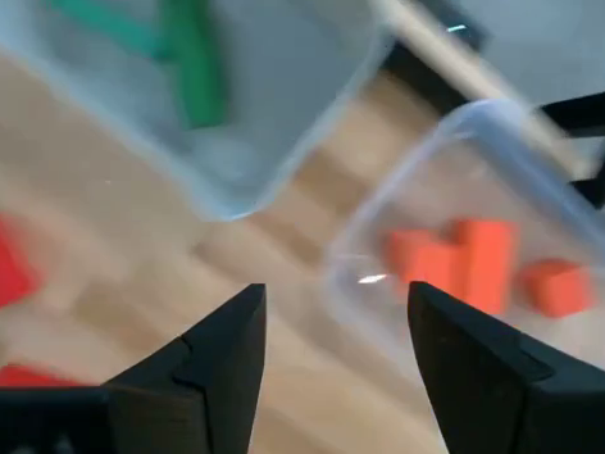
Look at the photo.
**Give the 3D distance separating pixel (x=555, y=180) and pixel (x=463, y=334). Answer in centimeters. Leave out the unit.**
24.6

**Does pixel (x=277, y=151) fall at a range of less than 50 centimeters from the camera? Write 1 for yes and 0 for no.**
1

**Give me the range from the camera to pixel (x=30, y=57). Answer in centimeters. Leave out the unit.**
27.7

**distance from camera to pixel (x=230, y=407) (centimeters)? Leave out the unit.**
7.2

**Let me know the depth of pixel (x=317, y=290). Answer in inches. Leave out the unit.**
11.9

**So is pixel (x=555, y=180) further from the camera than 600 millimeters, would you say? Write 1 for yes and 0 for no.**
0

